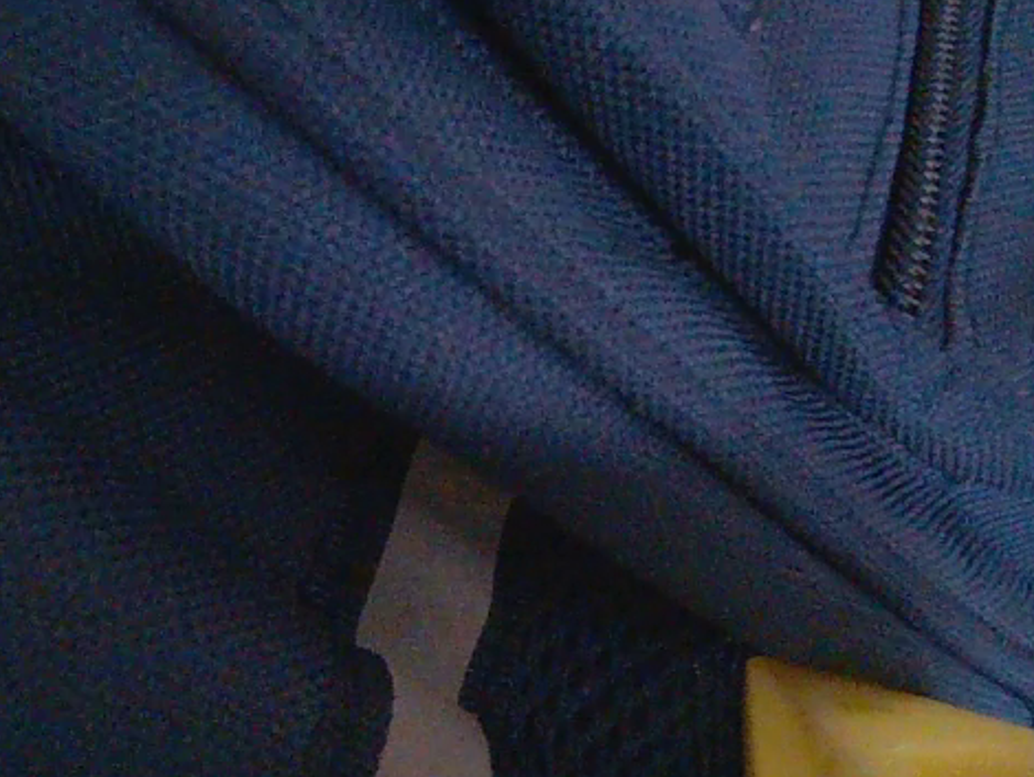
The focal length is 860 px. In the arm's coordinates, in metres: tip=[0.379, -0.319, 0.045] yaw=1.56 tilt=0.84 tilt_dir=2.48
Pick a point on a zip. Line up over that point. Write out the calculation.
Zip: pixel (925, 106)
Going straight down, the gripper lands at: (488, 706)
Offset right in the picture ≈ 0.065 m
Offset up in the picture ≈ 0.081 m
Picture right, in the arm's axes = (cos(yaw), sin(yaw)) = (cos(1.56), sin(1.56)) = (0.011, 1.000)
Picture up, in the arm's axes = (-sin(yaw), cos(yaw)) = (-1.000, 0.011)
Move = offset right × picture right + offset up × picture up = 0.065 × (0.011, 1.000) + 0.081 × (-1.000, 0.011) = (-0.080, 0.066) m
New position = tip + move = (0.379, -0.319) + (-0.080, 0.066) = (0.299, -0.253) m
Distance to move = √((-0.080)² + 0.066²) = 0.104 m
Lined up to begin with (within 0.02 m)? 0.104 ≥ 0.02, so no
